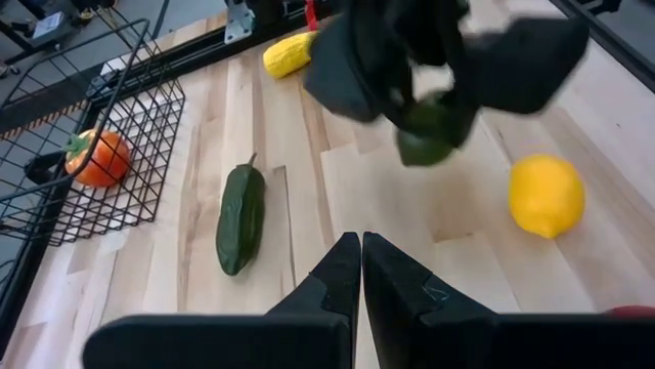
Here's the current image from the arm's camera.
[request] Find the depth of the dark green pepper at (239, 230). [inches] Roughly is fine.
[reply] 13 inches
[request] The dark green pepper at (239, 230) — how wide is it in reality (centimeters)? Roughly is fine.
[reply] 4 centimeters
